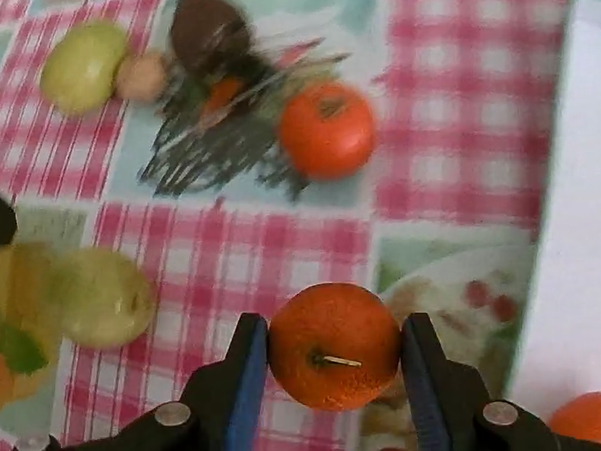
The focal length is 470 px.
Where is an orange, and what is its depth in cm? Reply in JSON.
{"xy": [333, 341], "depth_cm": 11.1}
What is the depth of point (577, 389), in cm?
14.0
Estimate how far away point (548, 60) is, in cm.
18.4
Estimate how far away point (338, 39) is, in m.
0.205
